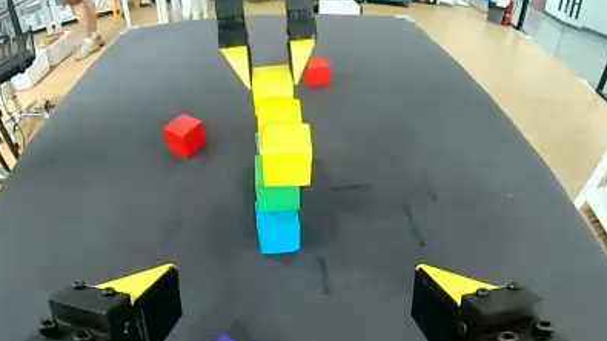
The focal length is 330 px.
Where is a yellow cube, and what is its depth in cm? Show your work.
Position in the image: (286, 143)
Opposite edges: (286, 123), (286, 186)
Apparent size = 186 − 123 = 63 px
Real size ≈ 4.1 cm
Depth = focal length × real size / apparent size = 330 × 4.1 / 63 = 21.5 cm
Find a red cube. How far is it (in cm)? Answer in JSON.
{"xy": [183, 132], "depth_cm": 30.5}
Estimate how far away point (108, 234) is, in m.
0.242
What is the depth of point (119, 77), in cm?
46.4
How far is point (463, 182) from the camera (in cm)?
30.2
